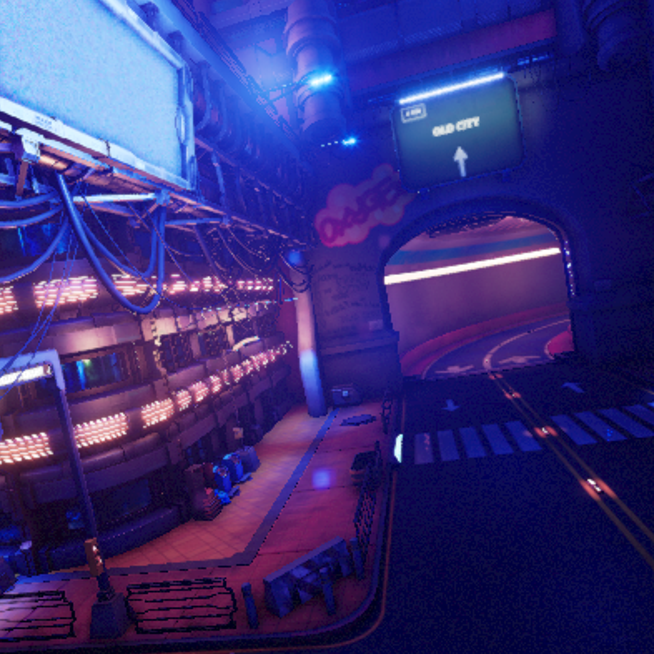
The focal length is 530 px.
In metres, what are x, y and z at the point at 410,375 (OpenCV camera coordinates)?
(6.72, 4.05, 43.53)

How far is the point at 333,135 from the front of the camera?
111 ft

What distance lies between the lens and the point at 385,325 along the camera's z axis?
1461 inches

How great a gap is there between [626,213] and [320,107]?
19.7 meters

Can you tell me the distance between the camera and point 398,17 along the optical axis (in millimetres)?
36265

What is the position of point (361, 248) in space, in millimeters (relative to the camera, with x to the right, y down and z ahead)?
(2300, -5164, 36340)

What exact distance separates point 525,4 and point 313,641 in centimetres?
3826

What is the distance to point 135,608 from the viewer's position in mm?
13836

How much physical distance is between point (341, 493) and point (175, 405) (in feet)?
23.2

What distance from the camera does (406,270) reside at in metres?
52.3

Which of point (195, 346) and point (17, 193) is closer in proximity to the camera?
point (17, 193)

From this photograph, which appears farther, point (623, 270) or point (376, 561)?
point (623, 270)

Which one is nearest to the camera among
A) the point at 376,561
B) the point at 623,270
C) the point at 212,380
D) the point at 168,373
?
the point at 376,561

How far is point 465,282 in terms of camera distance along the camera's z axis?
208 feet

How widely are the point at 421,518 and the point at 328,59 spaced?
27756 mm

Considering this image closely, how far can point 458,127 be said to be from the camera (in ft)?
112

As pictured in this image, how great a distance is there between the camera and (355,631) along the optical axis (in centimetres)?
1163

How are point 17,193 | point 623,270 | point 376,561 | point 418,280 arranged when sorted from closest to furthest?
point 17,193, point 376,561, point 623,270, point 418,280

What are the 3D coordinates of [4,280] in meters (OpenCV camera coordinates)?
(-6.21, -0.87, 10.04)

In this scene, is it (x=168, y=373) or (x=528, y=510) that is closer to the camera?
(x=528, y=510)

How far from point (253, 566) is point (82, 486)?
17.9 feet

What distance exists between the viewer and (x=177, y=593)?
562 inches

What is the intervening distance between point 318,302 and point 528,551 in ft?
82.5
